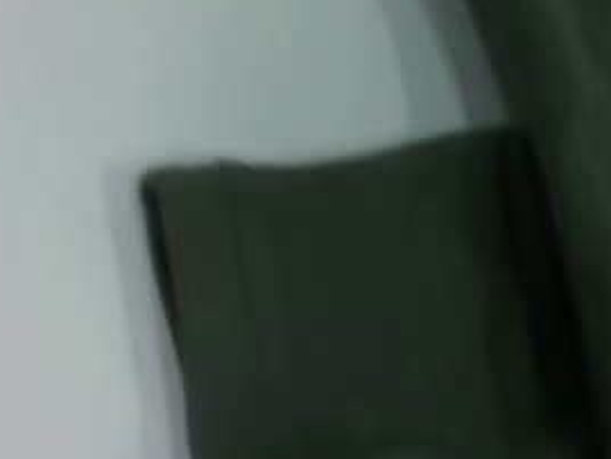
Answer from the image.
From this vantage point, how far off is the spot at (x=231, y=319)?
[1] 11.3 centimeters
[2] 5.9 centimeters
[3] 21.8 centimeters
[3]
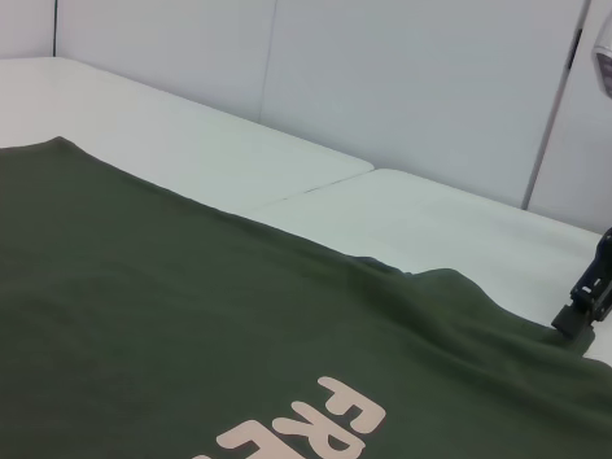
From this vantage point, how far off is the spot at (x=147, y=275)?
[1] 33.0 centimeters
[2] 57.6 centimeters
[2]
